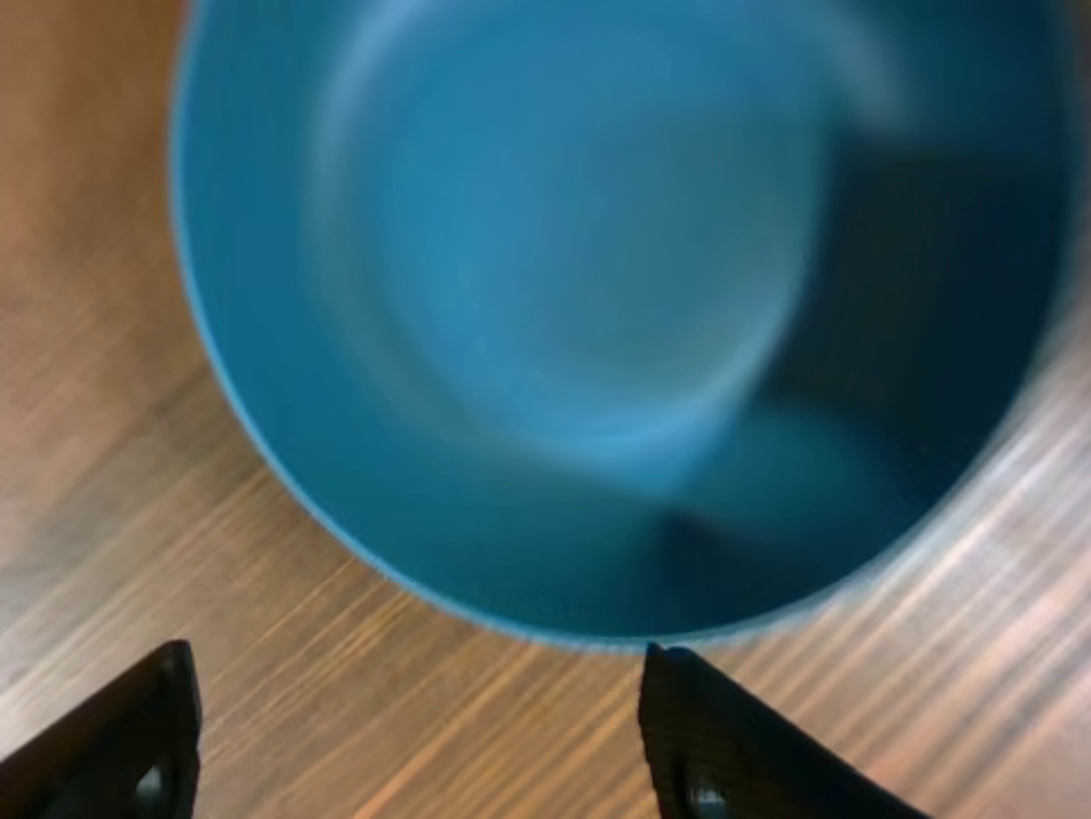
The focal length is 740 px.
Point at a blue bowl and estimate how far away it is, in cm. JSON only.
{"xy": [623, 251], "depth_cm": 20.3}
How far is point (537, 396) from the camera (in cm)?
20.4
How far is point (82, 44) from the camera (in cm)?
18.4
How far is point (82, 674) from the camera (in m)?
0.196
